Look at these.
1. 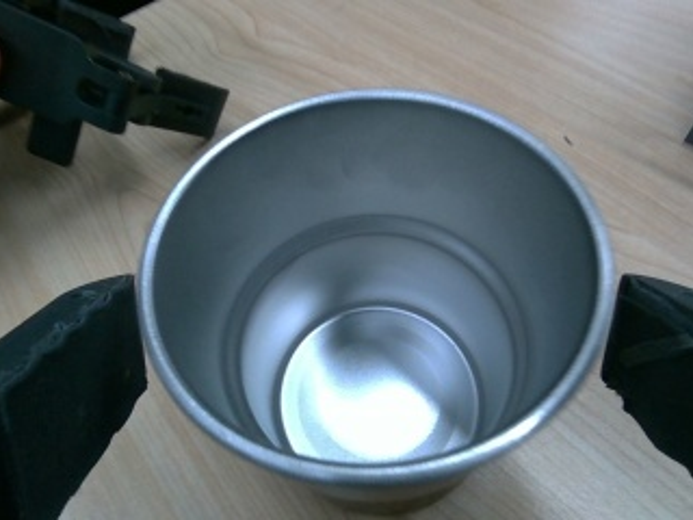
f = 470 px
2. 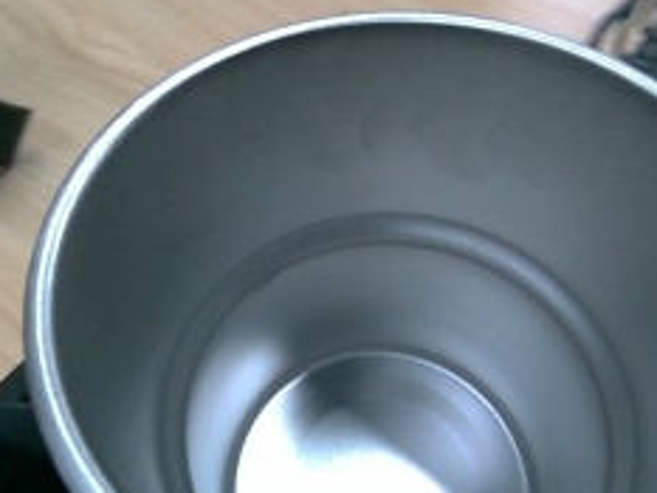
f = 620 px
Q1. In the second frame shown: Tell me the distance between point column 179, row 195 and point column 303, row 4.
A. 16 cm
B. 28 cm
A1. B

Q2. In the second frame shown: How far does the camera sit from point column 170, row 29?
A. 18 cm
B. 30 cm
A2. B

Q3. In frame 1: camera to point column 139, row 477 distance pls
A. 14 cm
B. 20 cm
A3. A

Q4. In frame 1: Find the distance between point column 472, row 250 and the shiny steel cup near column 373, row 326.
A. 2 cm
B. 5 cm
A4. B

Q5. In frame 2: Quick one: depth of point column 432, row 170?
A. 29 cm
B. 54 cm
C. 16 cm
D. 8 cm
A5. D

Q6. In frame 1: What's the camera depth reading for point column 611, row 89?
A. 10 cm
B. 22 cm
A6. B

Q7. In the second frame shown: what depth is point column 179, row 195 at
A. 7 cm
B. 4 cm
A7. A

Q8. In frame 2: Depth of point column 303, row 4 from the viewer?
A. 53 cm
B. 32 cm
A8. B

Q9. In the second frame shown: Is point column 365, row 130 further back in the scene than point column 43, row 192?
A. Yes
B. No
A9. B

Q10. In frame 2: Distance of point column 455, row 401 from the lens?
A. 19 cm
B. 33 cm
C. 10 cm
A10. C

